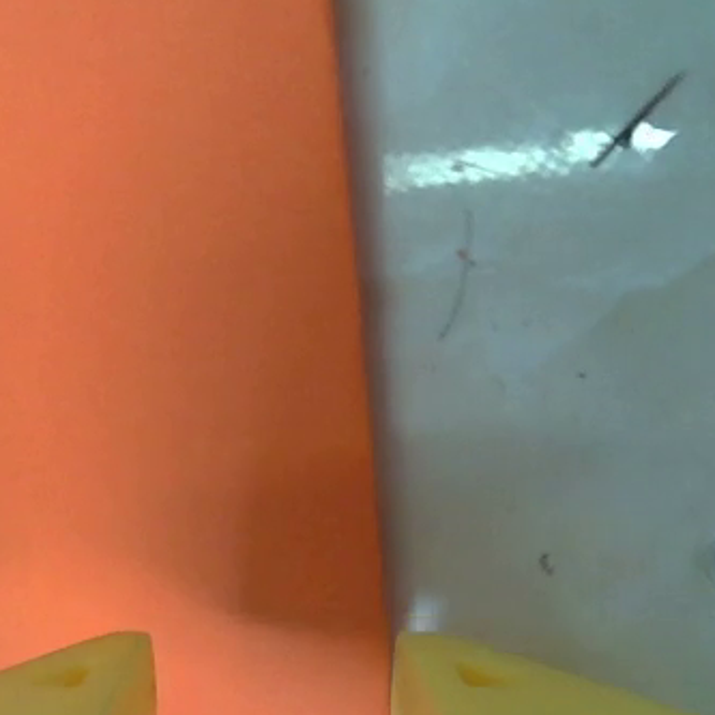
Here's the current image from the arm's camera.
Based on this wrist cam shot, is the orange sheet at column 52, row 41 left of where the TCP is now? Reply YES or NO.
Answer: YES
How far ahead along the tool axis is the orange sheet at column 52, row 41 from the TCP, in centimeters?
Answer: 3.9 cm
